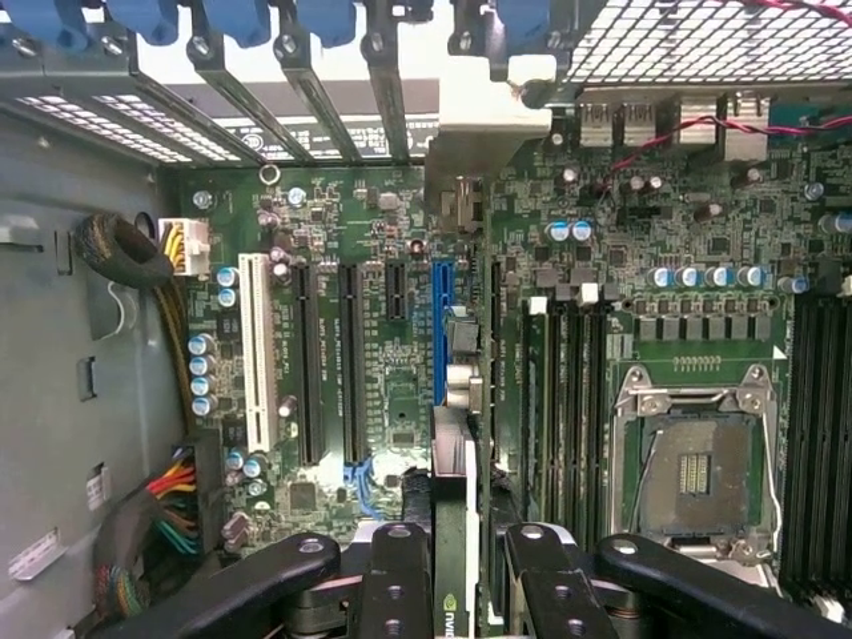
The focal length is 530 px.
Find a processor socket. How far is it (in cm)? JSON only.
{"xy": [692, 467], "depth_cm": 24.2}
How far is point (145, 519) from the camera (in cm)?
18.6
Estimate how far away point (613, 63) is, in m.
0.173
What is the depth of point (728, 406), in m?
0.238
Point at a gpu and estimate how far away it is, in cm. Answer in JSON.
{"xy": [454, 479], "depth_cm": 13.0}
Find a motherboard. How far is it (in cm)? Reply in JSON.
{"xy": [400, 398], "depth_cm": 23.9}
